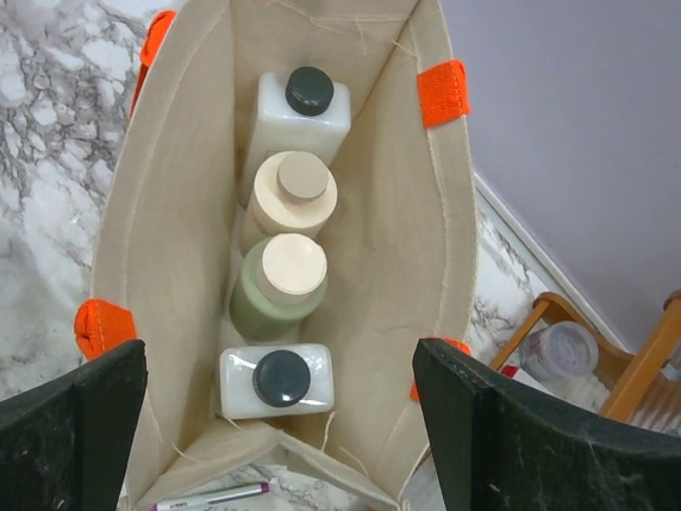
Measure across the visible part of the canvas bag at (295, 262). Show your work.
Physical size ≈ 21.1 cm
Endpoints: (94, 262), (475, 262)
Size in the image = 475 − 94 = 381 px
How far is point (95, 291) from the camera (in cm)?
23.4
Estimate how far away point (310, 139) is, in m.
0.38
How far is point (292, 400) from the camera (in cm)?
28.9
